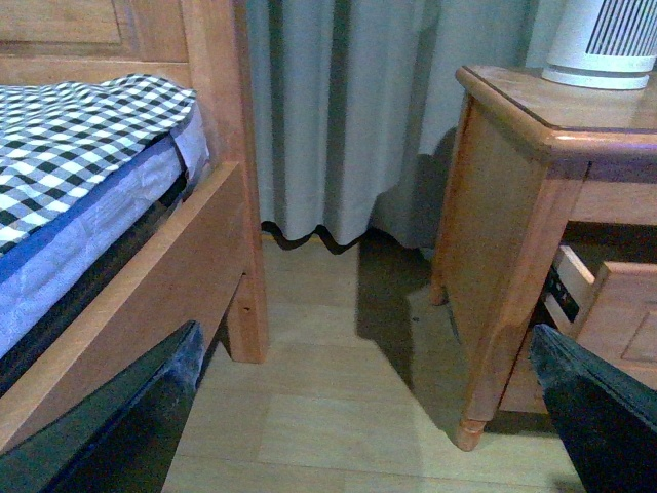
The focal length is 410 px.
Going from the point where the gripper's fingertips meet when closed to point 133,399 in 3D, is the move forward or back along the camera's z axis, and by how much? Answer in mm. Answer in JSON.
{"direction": "back", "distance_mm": 29}

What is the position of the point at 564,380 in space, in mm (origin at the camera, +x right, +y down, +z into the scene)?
(51, 28, 88)

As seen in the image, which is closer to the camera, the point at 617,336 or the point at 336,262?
the point at 617,336

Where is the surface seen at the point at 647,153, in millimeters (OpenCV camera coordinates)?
(277, -86, 353)

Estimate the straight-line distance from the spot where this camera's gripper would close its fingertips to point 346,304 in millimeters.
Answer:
810

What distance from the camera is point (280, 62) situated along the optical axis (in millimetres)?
826

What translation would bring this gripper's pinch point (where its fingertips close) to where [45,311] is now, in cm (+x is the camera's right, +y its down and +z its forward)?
(-18.9, 1.6, 15.7)

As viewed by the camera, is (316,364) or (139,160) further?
(316,364)

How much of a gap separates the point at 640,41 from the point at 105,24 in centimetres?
64.0

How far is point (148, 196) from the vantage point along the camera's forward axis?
0.372m

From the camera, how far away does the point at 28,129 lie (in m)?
0.324

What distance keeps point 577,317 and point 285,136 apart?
2.244 ft

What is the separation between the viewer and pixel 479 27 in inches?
30.42

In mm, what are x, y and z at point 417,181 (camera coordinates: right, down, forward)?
(205, -164, 945)

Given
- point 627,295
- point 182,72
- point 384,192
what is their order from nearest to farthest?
point 627,295
point 182,72
point 384,192

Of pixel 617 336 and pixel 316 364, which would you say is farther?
pixel 316 364

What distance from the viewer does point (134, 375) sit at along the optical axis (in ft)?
0.255

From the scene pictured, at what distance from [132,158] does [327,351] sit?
536mm

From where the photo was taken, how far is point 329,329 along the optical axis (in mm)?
836

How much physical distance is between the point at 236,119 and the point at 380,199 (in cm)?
60.5

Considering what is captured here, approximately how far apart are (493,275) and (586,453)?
453 millimetres

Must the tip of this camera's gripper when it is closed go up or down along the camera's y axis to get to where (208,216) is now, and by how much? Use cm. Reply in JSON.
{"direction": "up", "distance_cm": 6.1}

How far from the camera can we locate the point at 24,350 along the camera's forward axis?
24.8 centimetres

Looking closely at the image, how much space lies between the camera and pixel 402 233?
102.5 cm

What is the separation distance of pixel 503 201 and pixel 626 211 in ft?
0.408

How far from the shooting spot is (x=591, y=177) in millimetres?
379

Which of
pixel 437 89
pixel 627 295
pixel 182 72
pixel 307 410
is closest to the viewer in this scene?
pixel 627 295
